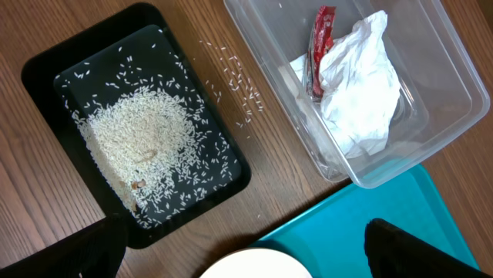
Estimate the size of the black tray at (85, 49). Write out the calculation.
Actual size: about 28.7 cm
Opposite edges: (82, 32), (192, 218)
Size in pixels = sqrt((192 - 82)^2 + (218 - 32)^2) = 216 px
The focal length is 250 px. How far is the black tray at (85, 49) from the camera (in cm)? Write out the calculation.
Depth = focal length * actual size / size in pixels = 250 * 28.7 / 216 = 33.2 cm
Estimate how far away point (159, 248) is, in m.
0.349
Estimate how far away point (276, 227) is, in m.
0.366
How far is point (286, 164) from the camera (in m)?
0.367
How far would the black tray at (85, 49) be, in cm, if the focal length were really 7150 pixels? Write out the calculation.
Depth = focal length * actual size / size in pixels = 7150 * 28.7 / 216 = 950.0 cm
